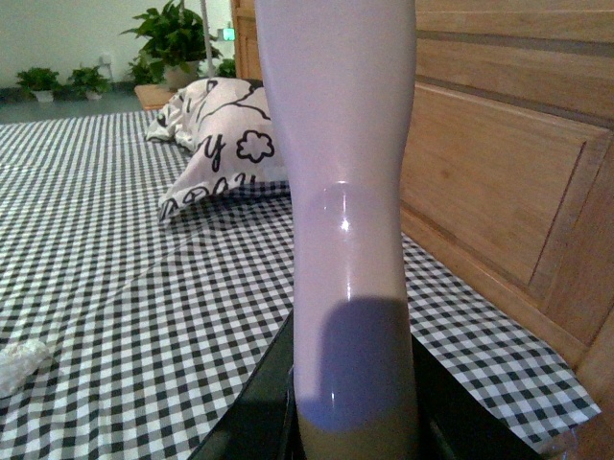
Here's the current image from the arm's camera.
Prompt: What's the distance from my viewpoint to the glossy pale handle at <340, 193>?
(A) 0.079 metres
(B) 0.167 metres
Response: (A) 0.079 metres

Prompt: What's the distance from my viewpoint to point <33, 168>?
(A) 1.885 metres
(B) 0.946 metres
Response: (B) 0.946 metres

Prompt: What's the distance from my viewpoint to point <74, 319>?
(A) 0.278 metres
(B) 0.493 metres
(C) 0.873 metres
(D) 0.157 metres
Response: (B) 0.493 metres

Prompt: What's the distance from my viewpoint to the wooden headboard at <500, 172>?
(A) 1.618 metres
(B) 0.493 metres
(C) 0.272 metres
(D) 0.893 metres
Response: (B) 0.493 metres

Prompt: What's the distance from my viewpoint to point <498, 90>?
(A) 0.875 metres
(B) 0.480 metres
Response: (B) 0.480 metres

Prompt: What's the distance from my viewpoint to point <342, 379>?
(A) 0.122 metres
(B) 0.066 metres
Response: (B) 0.066 metres

